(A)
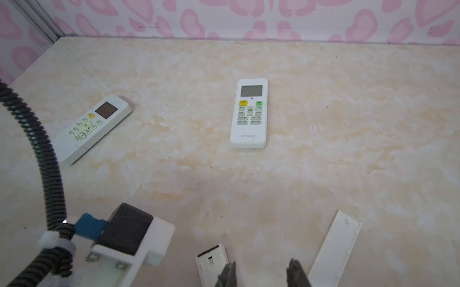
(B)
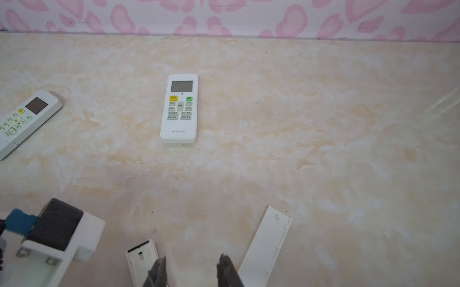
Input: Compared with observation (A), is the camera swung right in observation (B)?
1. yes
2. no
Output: 1.
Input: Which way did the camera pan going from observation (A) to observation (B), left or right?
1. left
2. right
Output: 2.
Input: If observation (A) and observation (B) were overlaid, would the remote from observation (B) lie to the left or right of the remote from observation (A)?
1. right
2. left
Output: 2.
